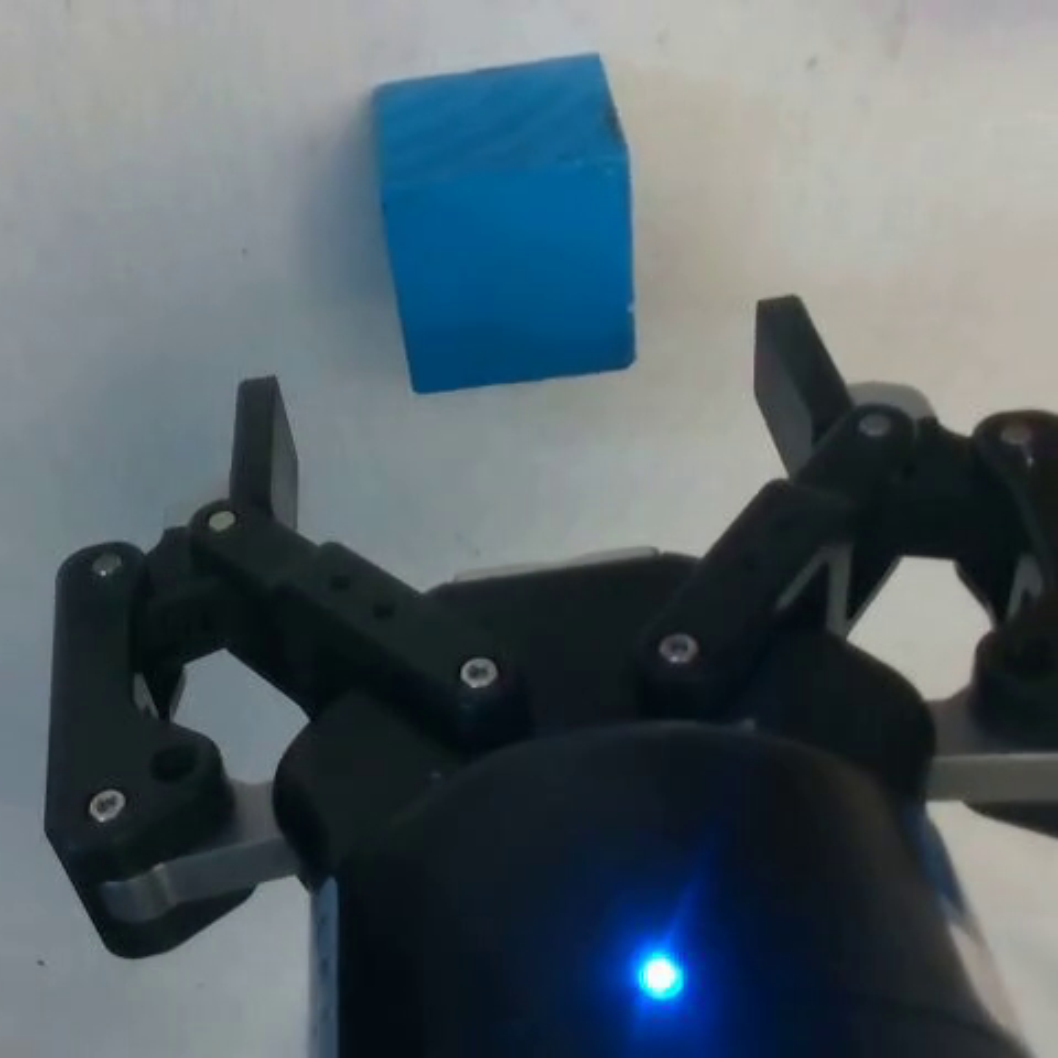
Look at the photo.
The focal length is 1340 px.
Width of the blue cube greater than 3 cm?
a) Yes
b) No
a
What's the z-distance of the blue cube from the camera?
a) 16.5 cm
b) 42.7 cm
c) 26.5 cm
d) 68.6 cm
c
